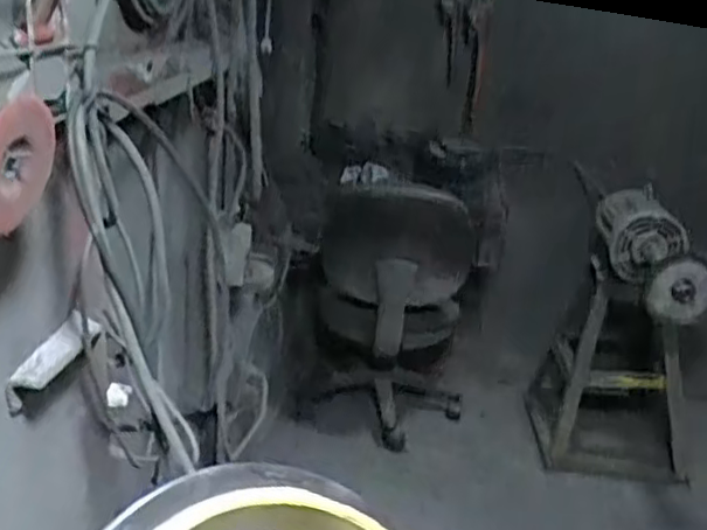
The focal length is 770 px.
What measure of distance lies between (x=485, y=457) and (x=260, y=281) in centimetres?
75.8

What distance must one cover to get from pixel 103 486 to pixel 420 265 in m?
1.158

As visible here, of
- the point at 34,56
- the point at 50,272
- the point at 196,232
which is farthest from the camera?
the point at 196,232

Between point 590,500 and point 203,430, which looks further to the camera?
point 590,500

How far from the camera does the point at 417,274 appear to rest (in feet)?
6.156

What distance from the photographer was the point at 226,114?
119.9 cm

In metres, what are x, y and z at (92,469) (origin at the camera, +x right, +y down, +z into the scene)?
(-0.271, 0.214, 0.801)

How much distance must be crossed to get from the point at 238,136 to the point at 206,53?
0.240 meters

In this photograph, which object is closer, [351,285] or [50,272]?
[50,272]

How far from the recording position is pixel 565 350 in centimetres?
187.8

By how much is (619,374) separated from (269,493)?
1733 mm

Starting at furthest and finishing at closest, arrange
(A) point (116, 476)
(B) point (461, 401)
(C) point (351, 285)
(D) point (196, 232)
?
(B) point (461, 401) > (C) point (351, 285) > (D) point (196, 232) > (A) point (116, 476)

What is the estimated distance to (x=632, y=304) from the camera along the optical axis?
1.869m

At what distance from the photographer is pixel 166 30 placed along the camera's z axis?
99.4cm

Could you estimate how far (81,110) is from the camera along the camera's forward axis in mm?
599

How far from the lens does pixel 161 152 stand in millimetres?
1003

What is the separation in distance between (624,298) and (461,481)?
592mm

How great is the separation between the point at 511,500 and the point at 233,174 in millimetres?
1041

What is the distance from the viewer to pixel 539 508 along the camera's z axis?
180.7cm

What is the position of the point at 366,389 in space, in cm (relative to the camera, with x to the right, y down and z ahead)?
(3.6, 34.7, 213.5)

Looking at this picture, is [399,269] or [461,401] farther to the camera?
[461,401]

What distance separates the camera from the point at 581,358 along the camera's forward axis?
190.0 cm

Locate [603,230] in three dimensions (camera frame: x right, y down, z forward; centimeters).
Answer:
(73.2, -10.1, 223.4)
